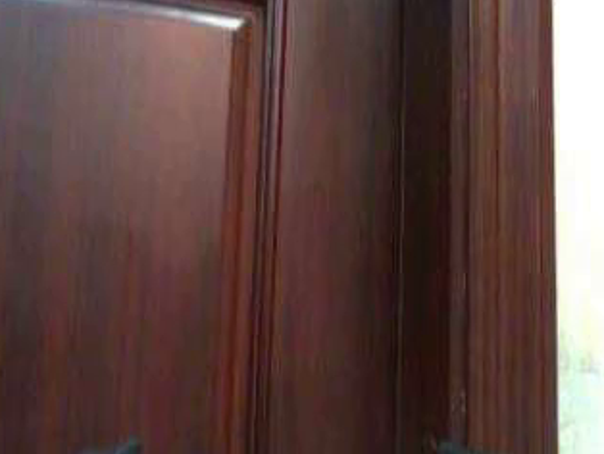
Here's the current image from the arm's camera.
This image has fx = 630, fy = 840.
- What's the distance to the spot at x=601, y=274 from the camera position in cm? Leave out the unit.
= 50.9
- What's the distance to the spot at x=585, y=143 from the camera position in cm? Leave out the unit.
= 52.1
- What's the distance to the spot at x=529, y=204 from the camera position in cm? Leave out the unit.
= 48.1
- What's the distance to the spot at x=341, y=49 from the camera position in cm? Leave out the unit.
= 58.8
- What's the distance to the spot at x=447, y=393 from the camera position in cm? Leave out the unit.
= 47.6
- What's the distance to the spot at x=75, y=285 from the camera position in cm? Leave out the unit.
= 50.6
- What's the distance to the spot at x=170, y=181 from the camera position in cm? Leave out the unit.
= 53.6
